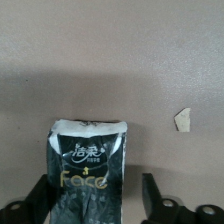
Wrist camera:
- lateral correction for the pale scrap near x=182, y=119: right
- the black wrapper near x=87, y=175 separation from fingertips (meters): 0.040
